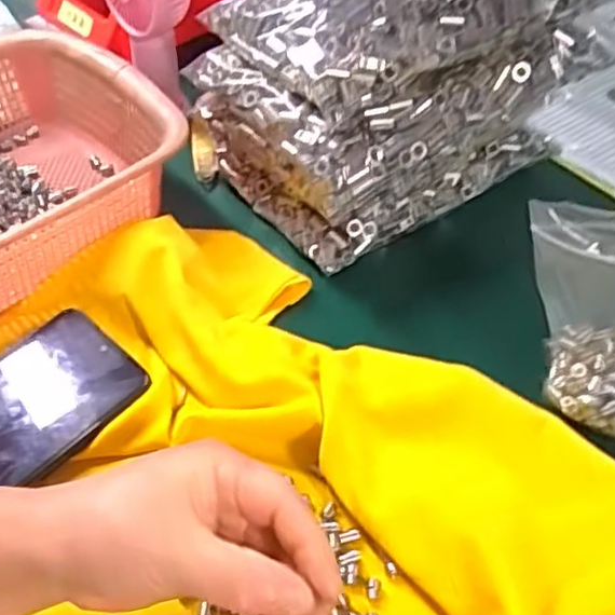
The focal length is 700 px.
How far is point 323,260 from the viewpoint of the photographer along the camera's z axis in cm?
47.9

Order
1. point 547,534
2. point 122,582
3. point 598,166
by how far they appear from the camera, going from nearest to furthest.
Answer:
1. point 122,582
2. point 547,534
3. point 598,166

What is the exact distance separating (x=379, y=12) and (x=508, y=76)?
0.291 ft

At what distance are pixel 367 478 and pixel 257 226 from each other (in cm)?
23.5

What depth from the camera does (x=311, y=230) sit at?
48.1cm

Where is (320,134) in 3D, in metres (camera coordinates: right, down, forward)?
(0.003, -0.095, 0.414)

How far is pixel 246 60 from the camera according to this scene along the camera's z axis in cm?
45.5

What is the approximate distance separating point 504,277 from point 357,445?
0.202 m

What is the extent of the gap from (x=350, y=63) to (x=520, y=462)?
0.234 metres

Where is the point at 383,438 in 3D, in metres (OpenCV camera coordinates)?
(0.036, 0.069, 0.365)

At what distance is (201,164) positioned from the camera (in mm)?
542

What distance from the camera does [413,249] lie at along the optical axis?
0.515 metres

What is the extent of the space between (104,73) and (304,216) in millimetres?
181

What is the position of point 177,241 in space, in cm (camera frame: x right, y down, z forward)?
(-8.3, -3.9, 43.2)

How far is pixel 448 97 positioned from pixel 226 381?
211mm

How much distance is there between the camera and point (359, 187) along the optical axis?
42.6 centimetres

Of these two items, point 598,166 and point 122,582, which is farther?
point 598,166

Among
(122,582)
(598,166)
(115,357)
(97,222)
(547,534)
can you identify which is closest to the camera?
(122,582)

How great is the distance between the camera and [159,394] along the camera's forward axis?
1.262ft

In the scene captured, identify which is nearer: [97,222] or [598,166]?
[97,222]

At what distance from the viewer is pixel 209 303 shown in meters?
0.407

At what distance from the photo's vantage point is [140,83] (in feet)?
1.591
